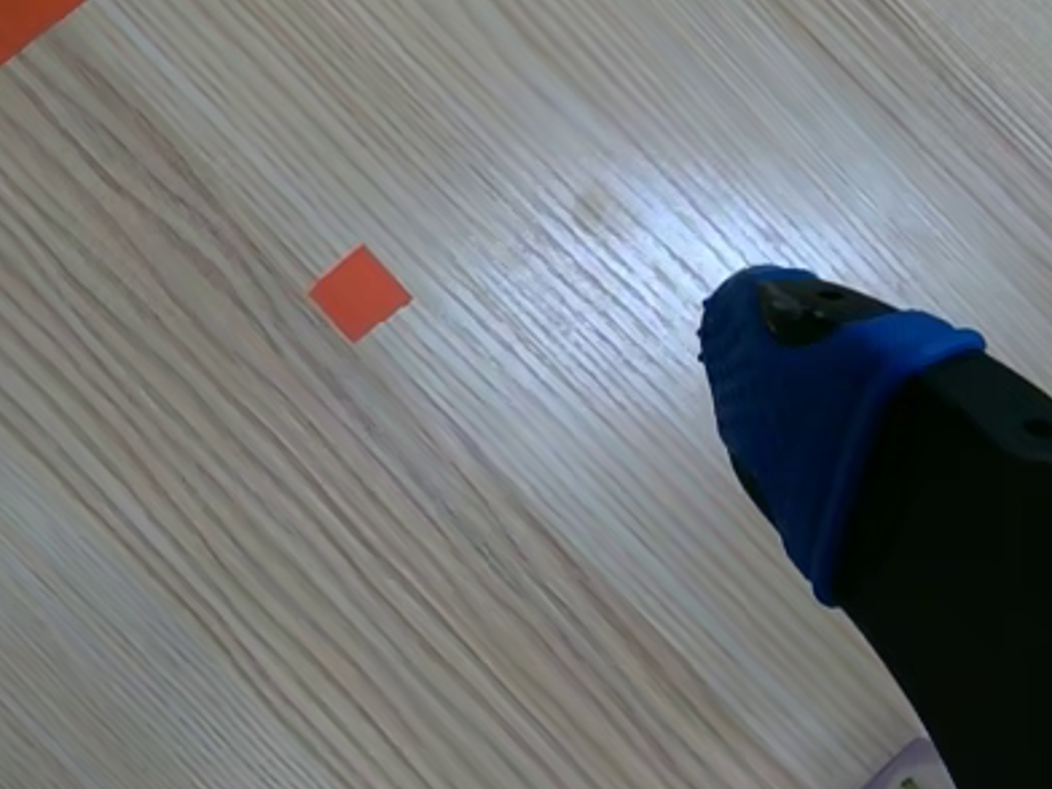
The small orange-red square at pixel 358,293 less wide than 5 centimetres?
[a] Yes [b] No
a
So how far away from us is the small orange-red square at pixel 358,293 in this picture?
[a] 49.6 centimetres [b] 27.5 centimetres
b
